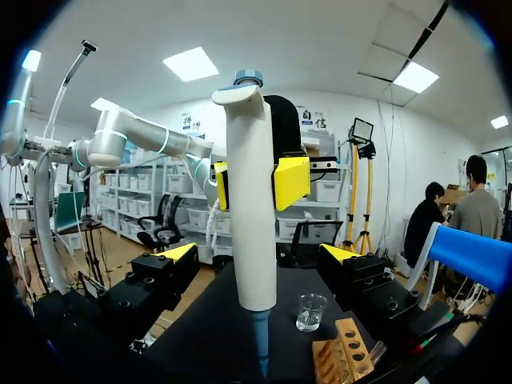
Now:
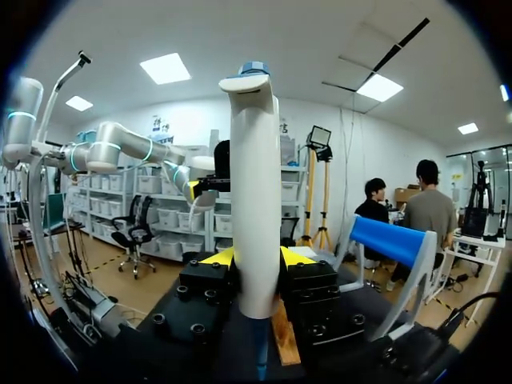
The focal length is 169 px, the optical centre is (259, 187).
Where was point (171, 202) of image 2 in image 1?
[202, 202]
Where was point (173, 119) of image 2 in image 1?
[204, 117]
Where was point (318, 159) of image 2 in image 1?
[360, 156]
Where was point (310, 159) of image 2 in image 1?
[352, 156]
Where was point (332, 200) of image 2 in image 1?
[375, 201]
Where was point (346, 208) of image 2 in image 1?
[388, 210]
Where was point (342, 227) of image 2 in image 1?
[383, 231]
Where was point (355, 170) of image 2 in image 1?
[397, 168]
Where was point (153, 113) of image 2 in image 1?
[182, 111]
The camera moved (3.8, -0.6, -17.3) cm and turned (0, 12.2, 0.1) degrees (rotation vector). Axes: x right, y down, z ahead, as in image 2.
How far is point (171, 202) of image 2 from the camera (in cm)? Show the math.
Match in image 1: (202, 202)
Lens distortion: too large to triangulate
Depth: about 228.8 cm
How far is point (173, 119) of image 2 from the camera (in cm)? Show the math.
Match in image 1: (204, 117)
Lens distortion: too large to triangulate
Depth: about 250.0 cm
